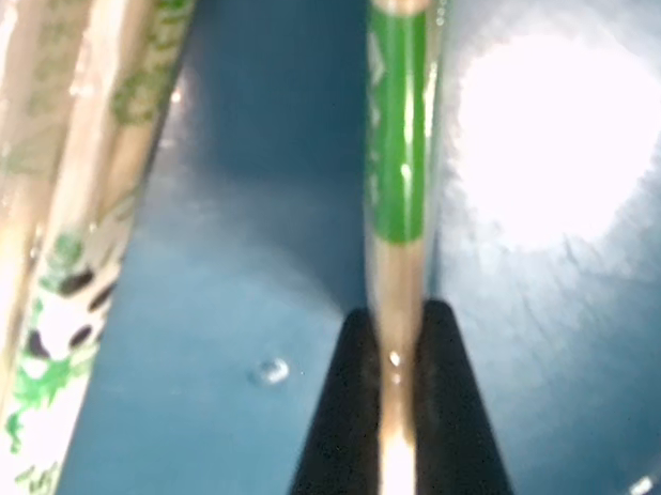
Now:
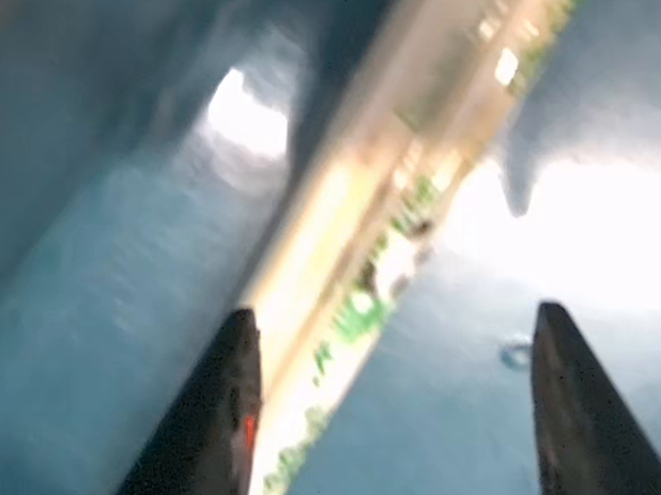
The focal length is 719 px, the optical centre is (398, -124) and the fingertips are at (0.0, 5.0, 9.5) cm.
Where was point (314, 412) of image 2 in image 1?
[30, 474]
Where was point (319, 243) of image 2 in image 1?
out of view
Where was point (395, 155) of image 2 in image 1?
[33, 211]
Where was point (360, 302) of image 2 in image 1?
[34, 367]
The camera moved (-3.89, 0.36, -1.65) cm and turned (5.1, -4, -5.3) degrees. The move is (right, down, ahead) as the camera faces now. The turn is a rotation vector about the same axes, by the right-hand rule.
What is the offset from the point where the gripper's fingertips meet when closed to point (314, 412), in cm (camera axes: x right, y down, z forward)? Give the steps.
Same point in image 1: (30, 474)
Lens distortion: small
With the camera's turn undone = (30, 474) rotated by (-5.1, 4, 5.3) degrees = (7, 528)
Parallax in x = 7 - 314 = -307 px
Pixels from centre = 7 - 398 = -391 px
Depth = (focal length · move right - pixels from centre · move ahead) / parallax = (719 · (-3.89) - (-391) · (-1.65)) / (-307) = (-2796.91 - 645.15) / (-307) = -3442.06 / (-307) = 11.2 cm
Right of the camera ≈ -1.3 cm
Down from the camera ≈ 7.8 cm
Offset = (right, down, depth) - fingertips = (-1.3, 7.8, 11.2) - (0.0, 5.0, 9.5) = (-1.3, 2.8, 1.7) cm
Between the fingers? no
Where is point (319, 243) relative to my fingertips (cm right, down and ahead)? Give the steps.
Same point in image 1: out of view, so can't triangulate
Depth by eye ≈ 9.9 cm
Right of the camera ≈ -1.1 cm
Down from the camera ≈ 4.7 cm
Offset = (right, down, depth) - fingertips = (-1.1, 4.7, 9.9) - (0.0, 5.0, 9.5) = (-1.1, -0.3, 0.4) cm
Between the fingers? maybe
